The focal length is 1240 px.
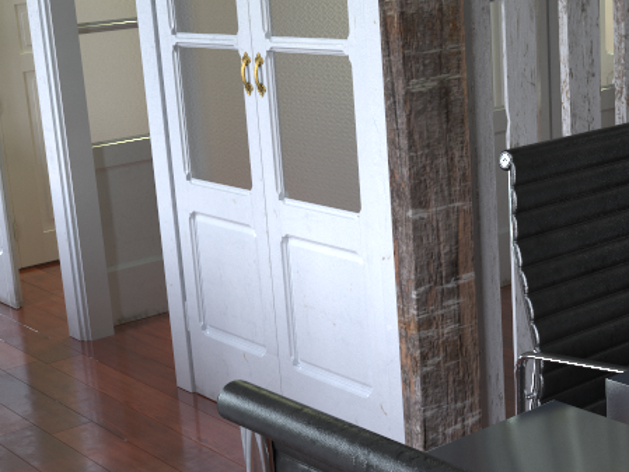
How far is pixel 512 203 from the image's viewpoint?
2364 mm

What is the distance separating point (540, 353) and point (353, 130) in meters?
1.07

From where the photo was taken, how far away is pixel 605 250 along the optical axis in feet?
8.17

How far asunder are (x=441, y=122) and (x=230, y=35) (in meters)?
1.12

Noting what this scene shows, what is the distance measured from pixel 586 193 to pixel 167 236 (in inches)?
73.8

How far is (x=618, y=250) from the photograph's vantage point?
251cm

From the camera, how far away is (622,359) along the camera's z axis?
97.5 inches

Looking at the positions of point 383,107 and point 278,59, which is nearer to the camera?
point 383,107

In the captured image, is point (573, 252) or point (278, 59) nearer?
point (573, 252)

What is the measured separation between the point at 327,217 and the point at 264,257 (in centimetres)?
36

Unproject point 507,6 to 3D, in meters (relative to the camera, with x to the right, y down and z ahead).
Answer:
(0.43, -0.51, 2.74)

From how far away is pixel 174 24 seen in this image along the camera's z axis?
3790mm

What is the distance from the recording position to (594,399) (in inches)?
96.6

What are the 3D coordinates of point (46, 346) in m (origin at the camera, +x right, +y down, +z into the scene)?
(-1.01, 0.42, 4.74)

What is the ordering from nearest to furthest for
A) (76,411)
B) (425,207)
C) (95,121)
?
(425,207), (76,411), (95,121)

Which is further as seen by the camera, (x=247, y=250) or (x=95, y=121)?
(x=95, y=121)

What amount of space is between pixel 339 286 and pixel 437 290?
709mm

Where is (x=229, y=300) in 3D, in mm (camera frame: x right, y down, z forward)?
(-264, 200, 3855)

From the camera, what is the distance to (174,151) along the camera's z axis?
392 centimetres

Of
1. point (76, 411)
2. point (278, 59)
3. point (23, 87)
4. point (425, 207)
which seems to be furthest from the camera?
point (23, 87)

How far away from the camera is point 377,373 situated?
10.8ft

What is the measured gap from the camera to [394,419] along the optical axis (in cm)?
324

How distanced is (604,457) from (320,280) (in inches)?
71.3
